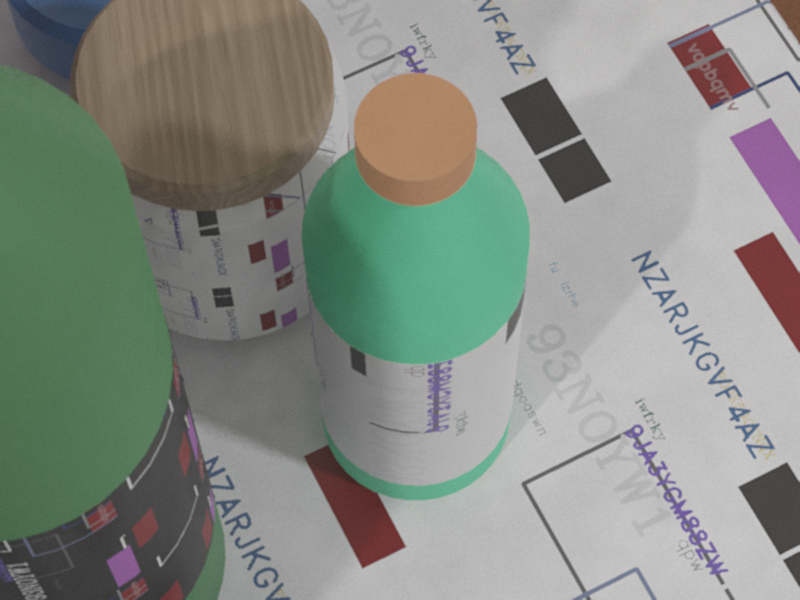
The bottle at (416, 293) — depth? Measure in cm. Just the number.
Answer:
53.1
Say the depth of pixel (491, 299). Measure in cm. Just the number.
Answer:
54.2
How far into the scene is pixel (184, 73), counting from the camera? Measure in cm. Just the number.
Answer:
60.4
